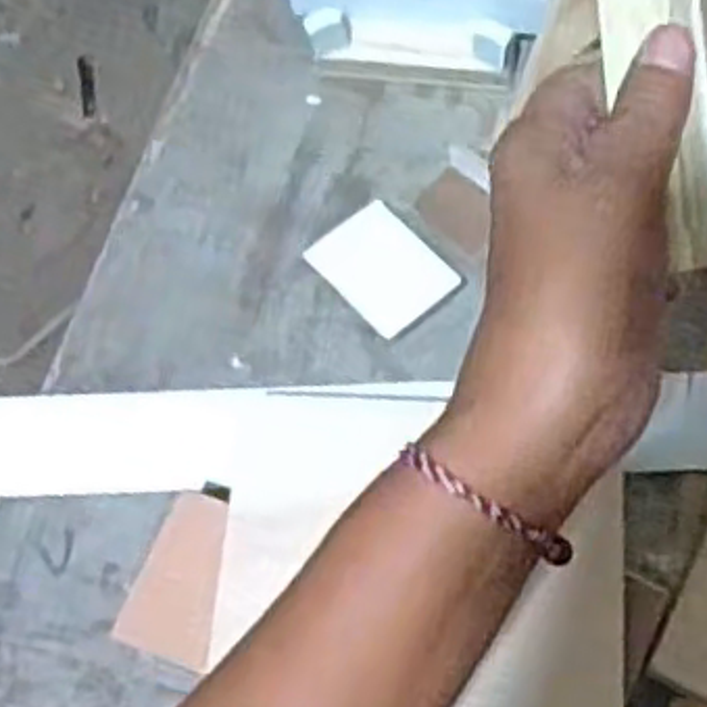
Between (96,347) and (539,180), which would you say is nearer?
(539,180)

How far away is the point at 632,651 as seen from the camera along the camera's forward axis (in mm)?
486

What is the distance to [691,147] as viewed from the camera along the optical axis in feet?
0.987

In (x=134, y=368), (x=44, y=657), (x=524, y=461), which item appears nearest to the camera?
(x=524, y=461)

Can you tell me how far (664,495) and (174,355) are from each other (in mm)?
241

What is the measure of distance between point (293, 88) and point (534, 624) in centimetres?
31.4

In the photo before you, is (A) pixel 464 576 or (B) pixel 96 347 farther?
(B) pixel 96 347

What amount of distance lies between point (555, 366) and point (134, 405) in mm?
319

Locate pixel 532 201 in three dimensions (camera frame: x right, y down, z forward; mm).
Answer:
(44, -37, 288)

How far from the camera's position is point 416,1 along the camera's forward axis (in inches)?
23.34

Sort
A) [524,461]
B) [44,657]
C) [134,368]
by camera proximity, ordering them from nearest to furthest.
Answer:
[524,461], [44,657], [134,368]

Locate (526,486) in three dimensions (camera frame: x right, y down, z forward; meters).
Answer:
(0.041, 0.031, 0.278)

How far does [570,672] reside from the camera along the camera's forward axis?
0.456 metres

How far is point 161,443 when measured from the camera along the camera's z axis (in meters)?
0.554

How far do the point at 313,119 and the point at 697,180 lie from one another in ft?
1.153

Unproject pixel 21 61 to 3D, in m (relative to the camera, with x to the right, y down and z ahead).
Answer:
(-0.496, -0.440, 1.811)

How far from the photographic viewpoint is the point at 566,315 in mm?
278

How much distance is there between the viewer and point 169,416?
0.555 metres

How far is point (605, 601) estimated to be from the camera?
0.463 metres

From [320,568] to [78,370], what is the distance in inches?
12.71

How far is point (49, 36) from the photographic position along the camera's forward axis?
1816 mm

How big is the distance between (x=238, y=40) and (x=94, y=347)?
0.608ft
